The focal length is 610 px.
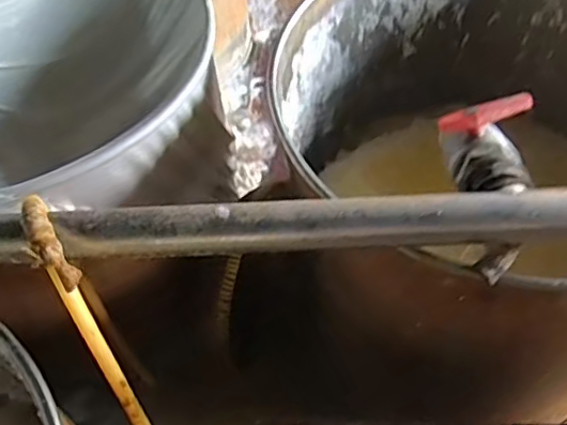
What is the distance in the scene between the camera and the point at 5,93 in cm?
129.6

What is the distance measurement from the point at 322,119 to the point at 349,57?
0.162 meters

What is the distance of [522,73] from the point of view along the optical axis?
1.446m

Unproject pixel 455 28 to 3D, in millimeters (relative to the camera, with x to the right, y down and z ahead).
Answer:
(403, -432, 1418)

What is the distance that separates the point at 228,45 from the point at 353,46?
82.1 centimetres

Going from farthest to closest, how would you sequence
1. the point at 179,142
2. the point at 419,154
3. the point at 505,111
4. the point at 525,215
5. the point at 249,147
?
the point at 249,147, the point at 419,154, the point at 179,142, the point at 505,111, the point at 525,215

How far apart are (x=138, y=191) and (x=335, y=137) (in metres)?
0.606

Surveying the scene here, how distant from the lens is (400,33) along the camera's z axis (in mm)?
1401

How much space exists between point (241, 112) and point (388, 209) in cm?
135.8

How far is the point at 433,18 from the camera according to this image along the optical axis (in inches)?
54.43

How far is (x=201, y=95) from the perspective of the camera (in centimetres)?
107.3

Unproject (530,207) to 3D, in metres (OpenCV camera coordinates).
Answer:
(0.298, -0.007, 0.738)

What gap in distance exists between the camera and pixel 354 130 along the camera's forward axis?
1522 millimetres

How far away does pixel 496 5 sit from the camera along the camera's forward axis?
134.8 cm

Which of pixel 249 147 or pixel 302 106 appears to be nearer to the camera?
pixel 302 106

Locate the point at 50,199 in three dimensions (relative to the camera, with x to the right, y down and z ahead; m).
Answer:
(-0.361, -0.020, 0.950)

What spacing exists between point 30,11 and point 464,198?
1026 mm

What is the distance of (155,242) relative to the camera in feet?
2.476

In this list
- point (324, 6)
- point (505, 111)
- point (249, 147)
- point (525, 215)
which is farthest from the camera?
point (249, 147)

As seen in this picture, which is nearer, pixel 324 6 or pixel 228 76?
pixel 324 6

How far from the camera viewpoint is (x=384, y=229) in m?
0.739

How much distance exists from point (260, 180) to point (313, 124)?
1.651ft

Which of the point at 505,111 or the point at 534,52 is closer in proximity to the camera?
the point at 505,111
